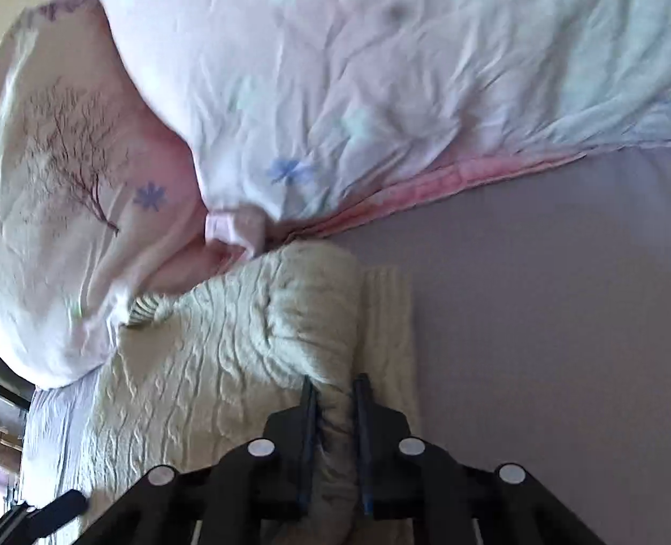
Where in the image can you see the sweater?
[243,340]

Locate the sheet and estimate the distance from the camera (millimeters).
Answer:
[579, 329], 131 millimeters

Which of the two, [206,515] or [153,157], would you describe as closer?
[206,515]

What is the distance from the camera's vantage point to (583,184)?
17.0 cm

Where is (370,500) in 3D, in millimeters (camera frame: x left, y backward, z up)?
(-8, -61, -52)

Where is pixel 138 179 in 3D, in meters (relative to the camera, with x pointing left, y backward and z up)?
(0.154, -0.216, 0.076)

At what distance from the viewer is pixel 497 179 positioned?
8.04 inches

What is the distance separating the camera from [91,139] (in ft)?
0.615

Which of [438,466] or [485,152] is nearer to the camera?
[438,466]

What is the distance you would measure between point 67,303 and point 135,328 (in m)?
0.108

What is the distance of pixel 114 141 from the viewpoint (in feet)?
0.653

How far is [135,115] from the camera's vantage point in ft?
0.674

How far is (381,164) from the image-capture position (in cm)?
21.2

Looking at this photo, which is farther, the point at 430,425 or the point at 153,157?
the point at 153,157

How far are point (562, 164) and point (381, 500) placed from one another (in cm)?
23.8

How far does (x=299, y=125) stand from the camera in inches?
7.65

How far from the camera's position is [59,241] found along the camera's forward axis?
0.211 m

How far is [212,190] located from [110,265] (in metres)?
0.111

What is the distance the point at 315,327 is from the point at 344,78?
0.488 ft
